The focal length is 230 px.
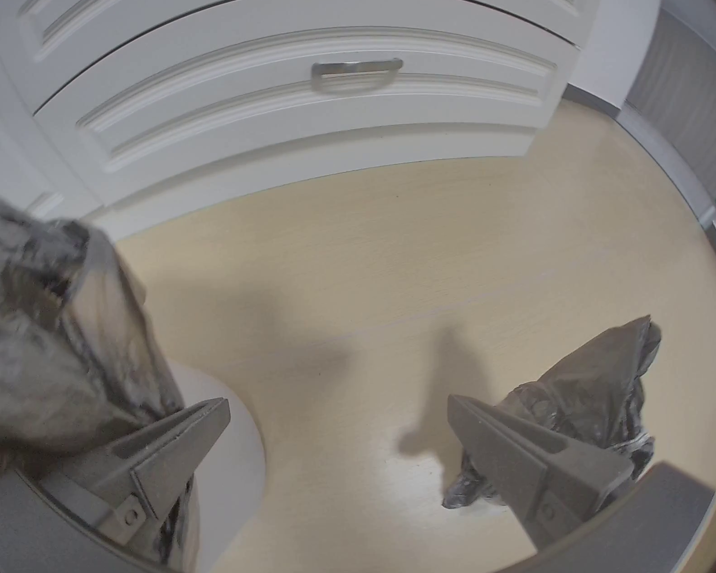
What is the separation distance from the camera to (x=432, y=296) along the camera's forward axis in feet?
0.899

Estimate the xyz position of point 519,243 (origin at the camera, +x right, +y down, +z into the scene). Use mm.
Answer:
(244, -63, 317)

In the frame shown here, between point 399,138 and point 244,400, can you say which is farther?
point 399,138

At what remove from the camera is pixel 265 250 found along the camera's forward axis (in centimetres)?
29.5

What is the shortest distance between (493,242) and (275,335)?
31.5 cm

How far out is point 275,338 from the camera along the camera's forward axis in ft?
0.806

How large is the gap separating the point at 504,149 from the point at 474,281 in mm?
328

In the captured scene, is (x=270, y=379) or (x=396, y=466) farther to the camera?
(x=270, y=379)

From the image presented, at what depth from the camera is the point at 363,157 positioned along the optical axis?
0.344 meters

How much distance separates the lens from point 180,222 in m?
0.312

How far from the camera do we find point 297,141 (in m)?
0.284

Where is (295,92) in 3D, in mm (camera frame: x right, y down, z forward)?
(-68, -229, 221)

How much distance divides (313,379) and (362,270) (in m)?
0.138

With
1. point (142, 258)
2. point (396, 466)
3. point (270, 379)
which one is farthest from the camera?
point (142, 258)

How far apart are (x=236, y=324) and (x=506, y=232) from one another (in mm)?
398

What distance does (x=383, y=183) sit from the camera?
1.168 ft

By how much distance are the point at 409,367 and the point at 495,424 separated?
0.173m

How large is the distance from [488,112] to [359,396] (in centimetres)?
45.2

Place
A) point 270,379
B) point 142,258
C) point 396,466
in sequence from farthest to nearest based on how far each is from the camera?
point 142,258, point 270,379, point 396,466

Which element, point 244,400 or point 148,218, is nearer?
point 244,400

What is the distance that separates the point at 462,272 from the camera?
29.0 cm

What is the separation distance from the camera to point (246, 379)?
0.225m

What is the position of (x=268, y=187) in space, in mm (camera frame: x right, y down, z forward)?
(-139, -157, 336)
